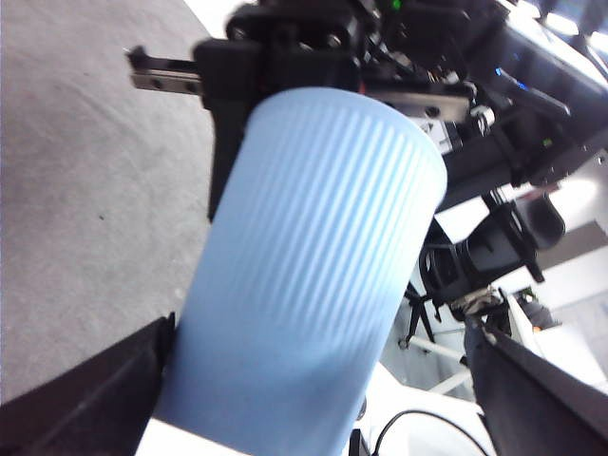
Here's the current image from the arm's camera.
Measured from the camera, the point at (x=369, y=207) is 112 mm away.
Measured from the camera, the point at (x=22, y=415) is 76 mm away.
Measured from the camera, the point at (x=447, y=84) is 185 mm away.
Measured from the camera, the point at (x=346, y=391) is 114 mm away.
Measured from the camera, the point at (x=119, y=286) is 393 mm away.
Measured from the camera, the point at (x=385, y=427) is 539 mm away.
